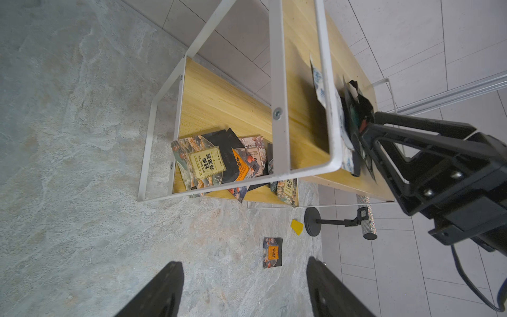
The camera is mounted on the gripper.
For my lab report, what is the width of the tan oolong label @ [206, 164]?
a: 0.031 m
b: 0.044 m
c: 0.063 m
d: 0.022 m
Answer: b: 0.044 m
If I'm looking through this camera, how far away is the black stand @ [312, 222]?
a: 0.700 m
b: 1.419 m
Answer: a: 0.700 m
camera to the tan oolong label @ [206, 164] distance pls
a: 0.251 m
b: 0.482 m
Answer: a: 0.251 m
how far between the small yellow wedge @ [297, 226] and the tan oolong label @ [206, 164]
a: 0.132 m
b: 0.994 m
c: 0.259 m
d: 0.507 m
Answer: d: 0.507 m
